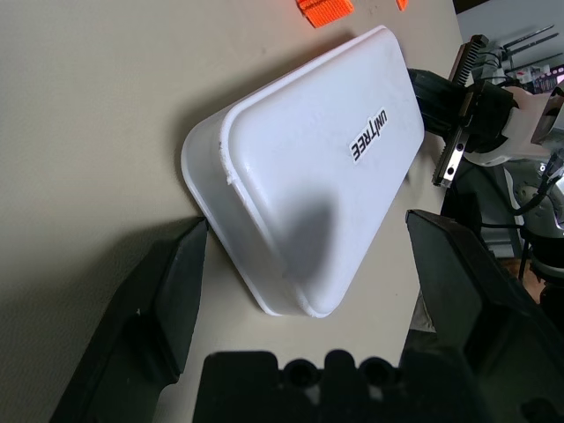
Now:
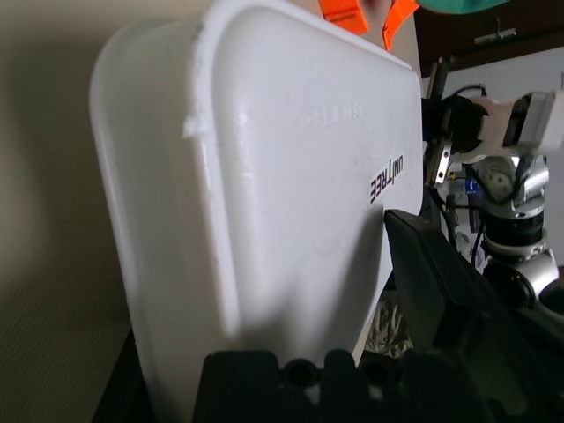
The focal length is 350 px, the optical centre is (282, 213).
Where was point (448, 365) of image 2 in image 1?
on the gripper
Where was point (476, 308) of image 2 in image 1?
on the gripper
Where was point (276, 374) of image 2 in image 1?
on the gripper
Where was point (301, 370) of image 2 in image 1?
on the gripper
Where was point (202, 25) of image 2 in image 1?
moved
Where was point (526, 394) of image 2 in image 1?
on the gripper
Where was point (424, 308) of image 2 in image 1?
on the gripper
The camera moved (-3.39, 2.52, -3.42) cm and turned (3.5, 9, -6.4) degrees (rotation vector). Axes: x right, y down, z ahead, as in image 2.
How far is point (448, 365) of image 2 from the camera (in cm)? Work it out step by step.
In image 1: it moves with the camera, so can't triangulate
Estimated depth ≈ 6.0 cm
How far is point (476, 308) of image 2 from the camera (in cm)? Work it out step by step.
In image 1: it moves with the camera, so can't triangulate
Estimated depth ≈ 7.7 cm
